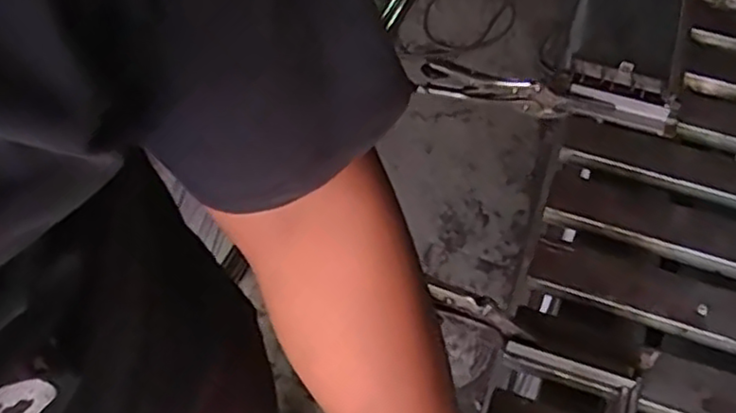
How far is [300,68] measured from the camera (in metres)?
0.309

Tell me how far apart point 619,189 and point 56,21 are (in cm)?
57.7

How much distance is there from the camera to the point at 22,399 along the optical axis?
0.313 meters

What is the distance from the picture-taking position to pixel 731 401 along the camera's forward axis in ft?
1.767

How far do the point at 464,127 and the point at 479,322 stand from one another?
1.227 meters

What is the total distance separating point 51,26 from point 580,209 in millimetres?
525

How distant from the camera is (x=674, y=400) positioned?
54.4 cm

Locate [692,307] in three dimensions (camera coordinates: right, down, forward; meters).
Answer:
(0.281, 0.087, 0.576)

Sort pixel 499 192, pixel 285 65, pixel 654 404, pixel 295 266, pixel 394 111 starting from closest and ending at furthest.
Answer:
1. pixel 285 65
2. pixel 394 111
3. pixel 295 266
4. pixel 654 404
5. pixel 499 192

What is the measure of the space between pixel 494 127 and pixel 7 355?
4.746ft

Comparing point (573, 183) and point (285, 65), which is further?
point (573, 183)

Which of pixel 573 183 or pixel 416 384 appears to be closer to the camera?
pixel 416 384

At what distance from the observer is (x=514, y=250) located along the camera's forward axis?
1580mm

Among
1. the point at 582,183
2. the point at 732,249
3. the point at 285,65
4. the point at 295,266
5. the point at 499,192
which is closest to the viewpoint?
the point at 285,65

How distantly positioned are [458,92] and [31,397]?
0.496 m

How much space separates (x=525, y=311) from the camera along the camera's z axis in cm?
59.3

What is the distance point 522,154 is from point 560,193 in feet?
3.622

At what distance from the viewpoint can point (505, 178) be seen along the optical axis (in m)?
1.649

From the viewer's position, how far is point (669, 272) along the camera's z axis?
604mm

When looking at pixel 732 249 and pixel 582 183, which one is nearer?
pixel 732 249

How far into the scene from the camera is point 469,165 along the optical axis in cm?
171.1

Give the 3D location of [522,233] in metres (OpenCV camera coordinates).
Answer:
(0.371, 0.064, 1.616)

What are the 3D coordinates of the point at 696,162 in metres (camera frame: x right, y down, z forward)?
(0.330, -0.044, 0.659)
